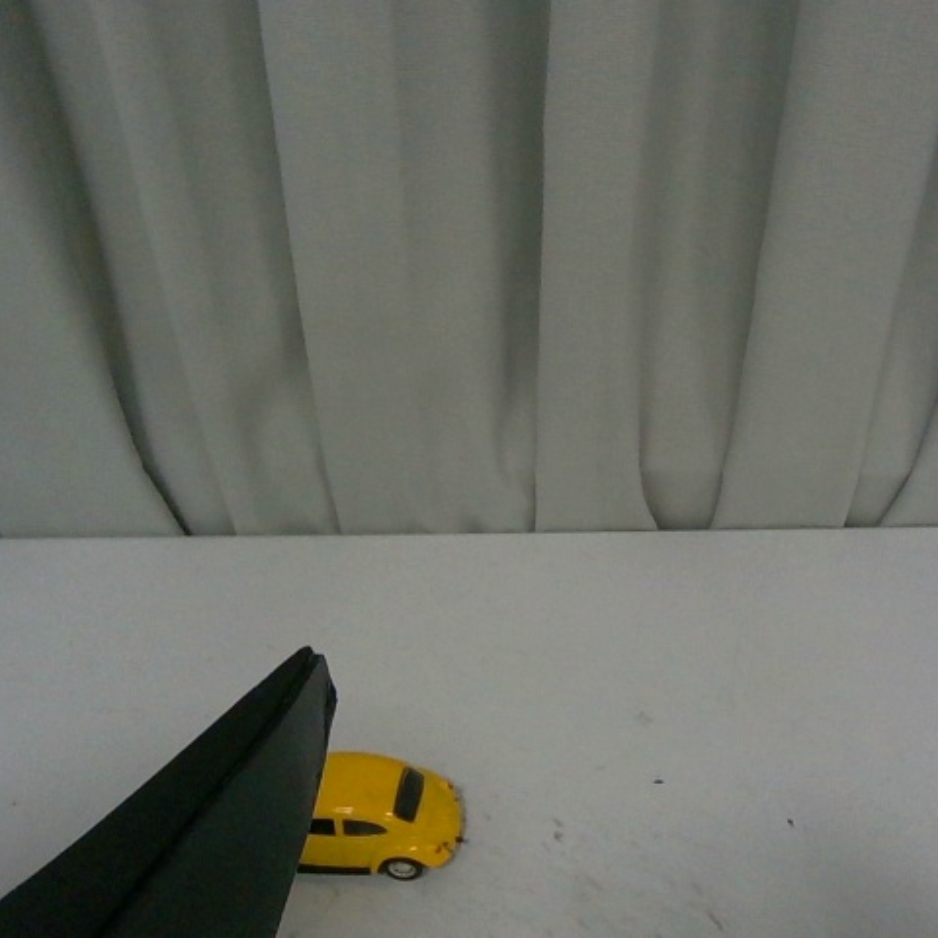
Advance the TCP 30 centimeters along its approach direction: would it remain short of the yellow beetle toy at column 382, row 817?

No

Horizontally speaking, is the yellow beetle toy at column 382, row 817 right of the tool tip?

No

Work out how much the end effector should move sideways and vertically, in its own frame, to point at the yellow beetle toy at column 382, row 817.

Left: 8.0 centimeters and down: 22.7 centimeters

